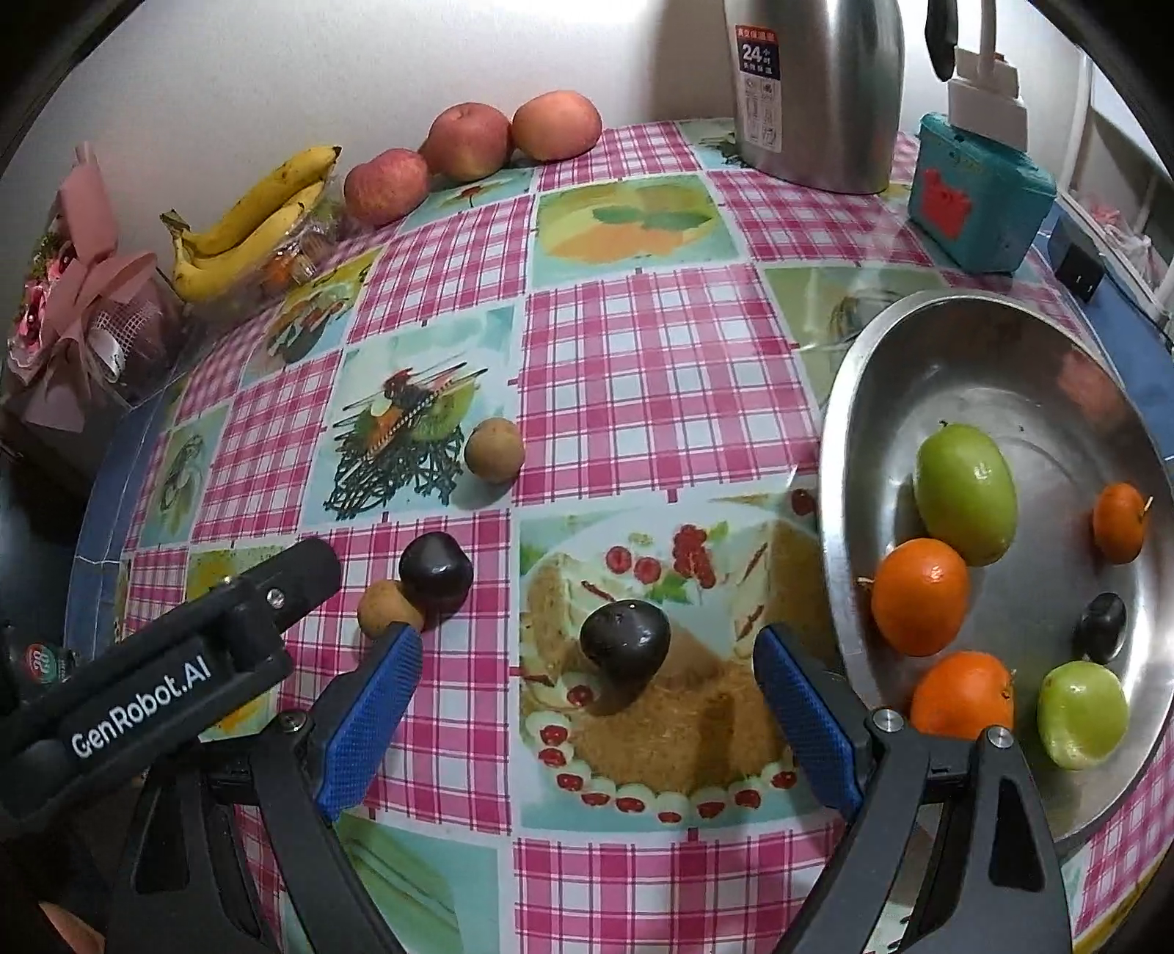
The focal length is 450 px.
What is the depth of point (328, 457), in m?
0.21
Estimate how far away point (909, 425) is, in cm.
14.3
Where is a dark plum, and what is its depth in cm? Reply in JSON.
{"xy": [624, 641], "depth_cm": 12.4}
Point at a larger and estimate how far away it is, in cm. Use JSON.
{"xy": [964, 494], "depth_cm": 10.2}
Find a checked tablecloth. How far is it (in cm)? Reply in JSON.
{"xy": [646, 352], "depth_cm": 18.4}
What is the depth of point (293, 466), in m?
0.21
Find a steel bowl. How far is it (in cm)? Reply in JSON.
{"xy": [954, 330], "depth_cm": 13.4}
